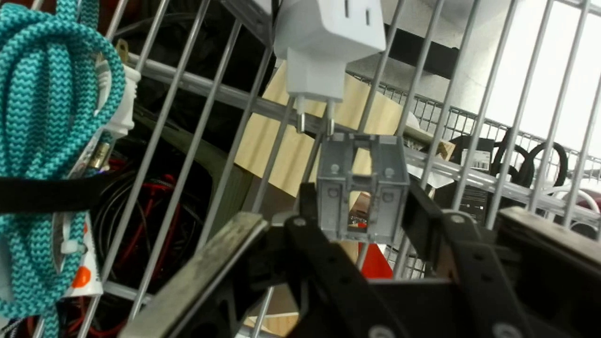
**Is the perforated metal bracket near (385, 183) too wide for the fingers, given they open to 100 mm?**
nope

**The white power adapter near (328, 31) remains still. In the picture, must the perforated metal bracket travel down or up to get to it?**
up

